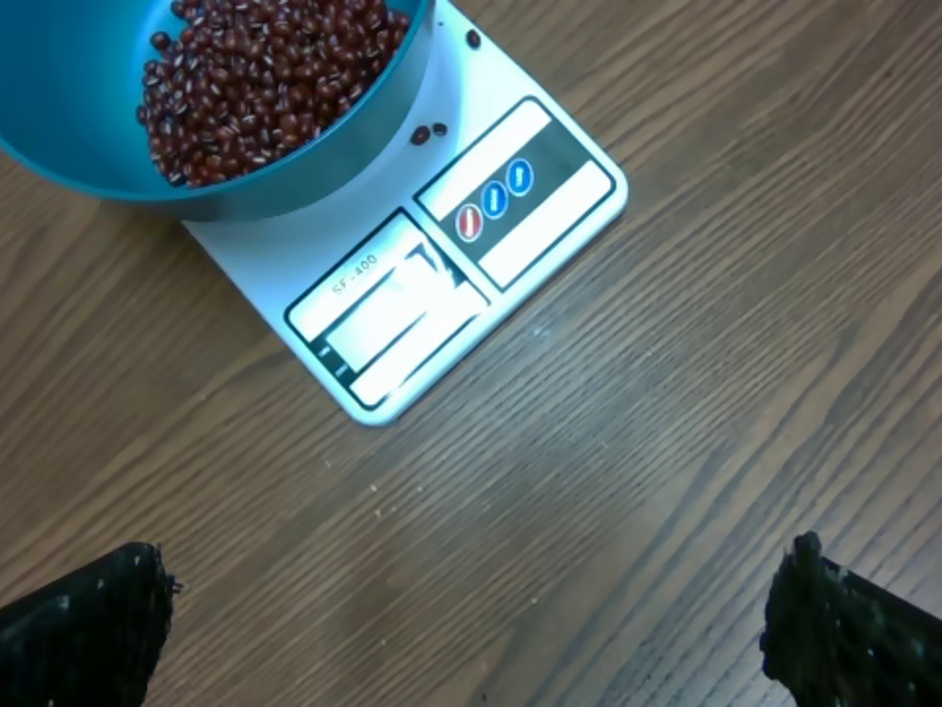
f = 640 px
You're looking through the wrist camera. How would you move to aim straight at the blue bowl at (48, 57) (m)? Return JSON. Use signs: + is right and up. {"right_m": -0.16, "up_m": 0.07}
Where along the depth axis is the white scale at (387, 273), counting from the camera (m)? Return JSON. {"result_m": 0.26}
Check: the white scale at (387, 273) lies to the left of the end effector? Return JSON. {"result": true}
How far should I advance the hand so its fingertips are level with the blue bowl at (48, 57) (m)? Return JSON. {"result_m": 0.19}
